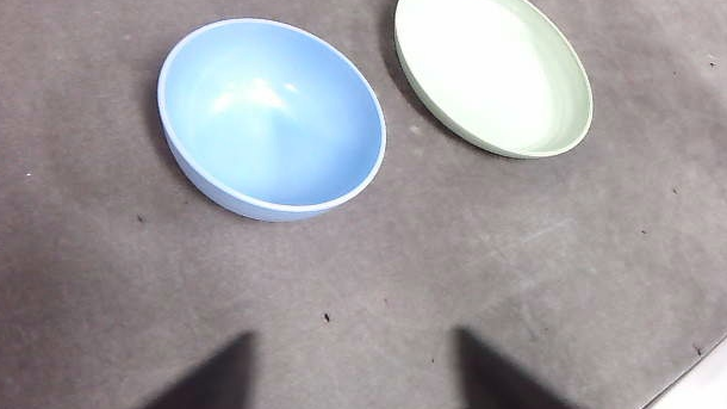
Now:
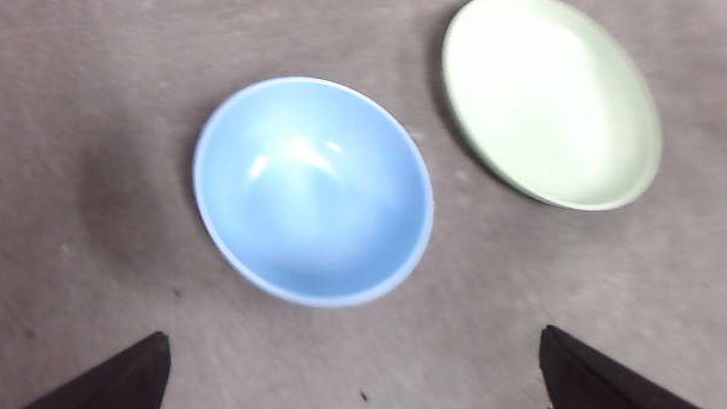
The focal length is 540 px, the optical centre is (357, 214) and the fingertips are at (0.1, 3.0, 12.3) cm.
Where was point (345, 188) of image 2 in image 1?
[303, 129]
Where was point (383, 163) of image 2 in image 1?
[339, 104]
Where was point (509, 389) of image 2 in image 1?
[466, 314]
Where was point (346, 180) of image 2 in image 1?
[304, 121]
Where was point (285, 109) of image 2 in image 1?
[245, 48]
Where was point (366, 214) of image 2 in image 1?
[324, 151]
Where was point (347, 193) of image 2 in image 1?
[305, 133]
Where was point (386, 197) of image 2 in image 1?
[342, 136]
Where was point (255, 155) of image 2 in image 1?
[217, 92]
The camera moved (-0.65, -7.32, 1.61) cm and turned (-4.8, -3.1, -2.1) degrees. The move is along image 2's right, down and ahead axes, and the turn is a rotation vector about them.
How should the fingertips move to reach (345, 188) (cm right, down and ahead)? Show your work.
In image 1: (303, 129)
Lens distortion: small
Without the rotation = (303, 129) rotated by (4.8, 3.1, 2.1) degrees = (336, 81)
Shift in y = 81 - 188 = -107 px
Pixels from centre = 81 - 214 = -133 px
Depth = (focal length × move down - pixels from centre × move ahead) / shift = (540 × (-7.32) - (-133) × 1.61) / (-107) = (-3952.8 - (-214.13)) / (-107) = -3738.67 / (-107) = 34.9 cm
Right of the camera = (x - centre x) × depth / focal length = (345 - 357) × 34.9 / 540 = -0.8 cm
Down from the camera = (y - centre y) × depth / focal length = (188 - 214) × 34.9 / 540 = -1.7 cm
From the fingertips = (right, down, depth) - fingertips = (-0.8, -1.7, 34.9) - (0.1, 3.0, 12.3) = (-0.9, -4.7, 22.6) cm
Between the fingers? no
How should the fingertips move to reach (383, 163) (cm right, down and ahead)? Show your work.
In image 1: (339, 104)
Lens distortion: small
Without the rotation = (339, 104) rotated by (4.8, 3.1, 2.1) degrees = (373, 56)
Shift in y = 56 - 163 = -107 px
Pixels from centre = 56 - 214 = -158 px
Depth = (focal length × move down - pixels from centre × move ahead) / shift = (540 × (-7.32) - (-158) × 1.61) / (-107) = (-3952.8 - (-254.38)) / (-107) = -3698.42 / (-107) = 34.6 cm
Right of the camera = (x - centre x) × depth / focal length = (383 - 357) × 34.6 / 540 = 1.7 cm
Down from the camera = (y - centre y) × depth / focal length = (163 - 214) × 34.6 / 540 = -3.3 cm
From the fingertips = (right, down, depth) - fingertips = (1.7, -3.3, 34.6) - (0.1, 3.0, 12.3) = (1.6, -6.3, 22.3) cm
Between the fingers? no
